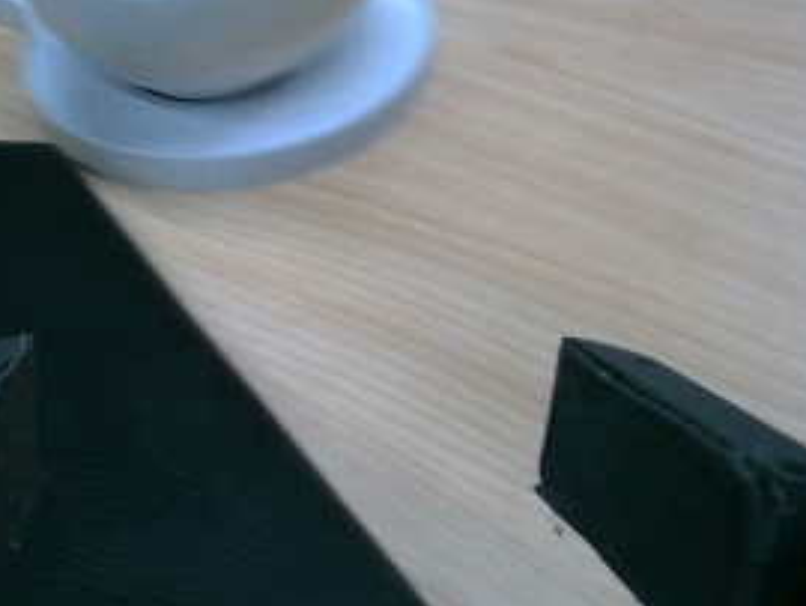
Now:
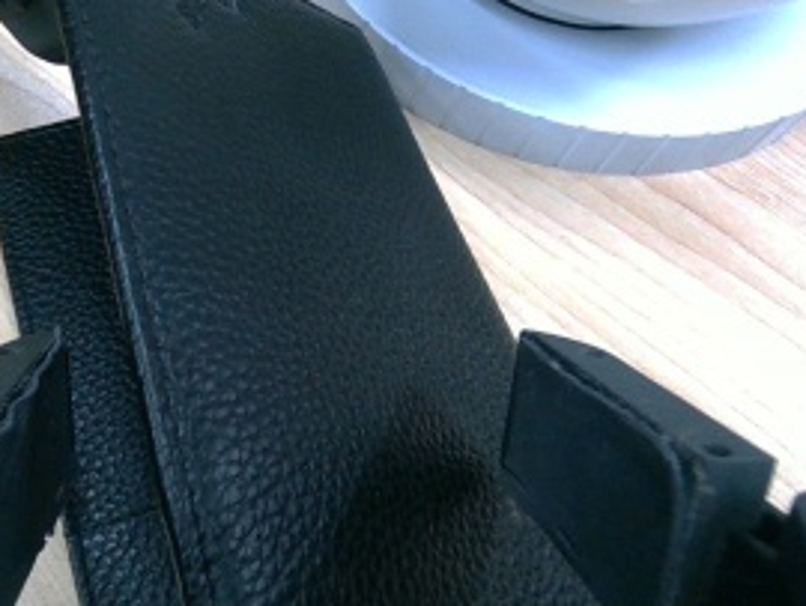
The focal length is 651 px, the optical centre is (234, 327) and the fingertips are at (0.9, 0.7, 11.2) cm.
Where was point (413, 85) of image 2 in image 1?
[117, 165]
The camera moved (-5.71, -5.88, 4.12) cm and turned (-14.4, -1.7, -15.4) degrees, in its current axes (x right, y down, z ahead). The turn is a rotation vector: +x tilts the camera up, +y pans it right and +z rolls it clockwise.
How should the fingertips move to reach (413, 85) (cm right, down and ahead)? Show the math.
In image 1: (117, 165)
Lens distortion: small
With the camera's turn undone = (117, 165) rotated by (14.4, 1.7, 15.4) degrees = (201, -48)
Disparity in x = 201 - 413 = -212 px
Pixels from centre = 201 - 234 = -33 px
Depth = (focal length × move right - pixels from centre × move ahead) / disparity = (651 × (-5.71) - (-33) × 4.12) / (-212) = (-3717.21 - (-135.96)) / (-212) = -3581.25 / (-212) = 16.9 cm
Right of the camera = (x - centre x) × depth / focal length = (413 - 234) × 16.9 / 651 = 4.6 cm
Down from the camera = (y - centre y) × depth / focal length = (85 - 327) × 16.9 / 651 = -6.3 cm
From the fingertips = (right, down, depth) - fingertips = (4.6, -6.3, 16.9) - (0.9, 0.7, 11.2) = (3.7, -7.0, 5.7) cm
Would the fingertips close on that exact spot? no
